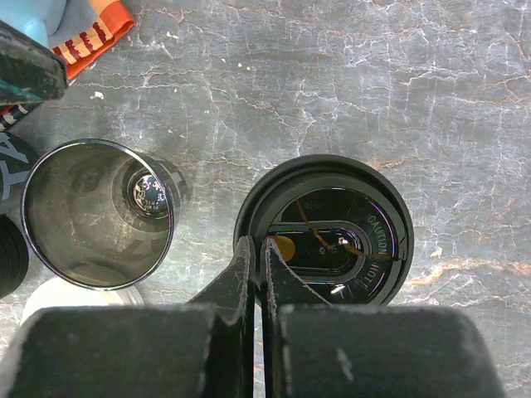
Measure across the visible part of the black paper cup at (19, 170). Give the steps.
Physical size ≈ 5.2 cm
Edge pixels: (19, 138), (19, 205)
Size in the image = 205 - 138 = 67 px
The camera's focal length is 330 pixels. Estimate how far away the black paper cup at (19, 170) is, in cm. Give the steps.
Depth = focal length * physical size / size in the image = 330 * 5.2 / 67 = 25.6 cm
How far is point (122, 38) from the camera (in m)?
0.26
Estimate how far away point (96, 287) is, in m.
0.19
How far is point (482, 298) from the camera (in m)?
0.29
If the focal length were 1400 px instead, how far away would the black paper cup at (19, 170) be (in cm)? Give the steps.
Depth = focal length * physical size / size in the image = 1400 * 5.2 / 67 = 108.7 cm
